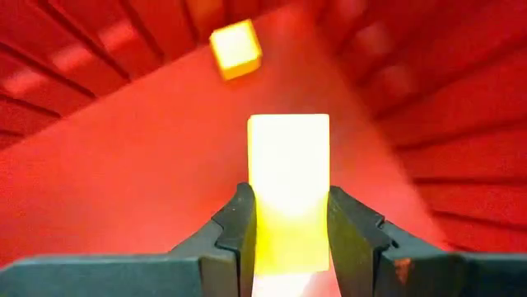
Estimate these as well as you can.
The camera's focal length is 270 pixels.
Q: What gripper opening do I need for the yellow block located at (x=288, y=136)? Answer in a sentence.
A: I'd estimate 1.0 in.
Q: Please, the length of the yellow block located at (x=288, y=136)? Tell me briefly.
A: About 2.3 in, I think.
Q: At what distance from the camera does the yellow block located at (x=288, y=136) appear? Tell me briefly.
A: Roughly 3.8 in.
